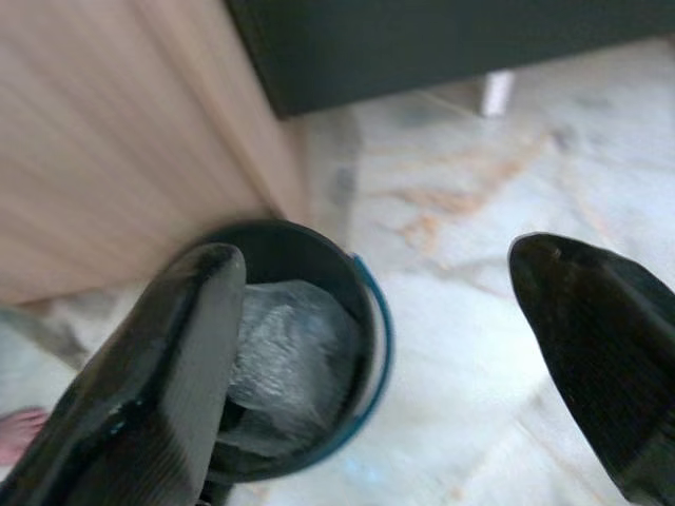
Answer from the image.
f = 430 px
Compare the spot at pixel (x=234, y=417) with the spot at pixel (x=484, y=299): which one is closer to the camera?
=> The spot at pixel (x=234, y=417)
Compare the spot at pixel (x=185, y=102) with the spot at pixel (x=504, y=134): which one is closer to the camera?
=> The spot at pixel (x=185, y=102)
Compare the spot at pixel (x=170, y=166) with the spot at pixel (x=424, y=203): which one is closer to the camera?
=> The spot at pixel (x=170, y=166)
How far apart are the spot at pixel (x=424, y=203) and the spot at pixel (x=170, y=166) in real space, point to point?
=> About 485 millimeters
Need depth of the spot at pixel (x=71, y=161) from the camera.
=> About 443 millimeters
Not the pixel distance, the real one: how far is the spot at pixel (x=484, y=299) from the spot at pixel (x=504, y=134)?
=> About 337 millimeters
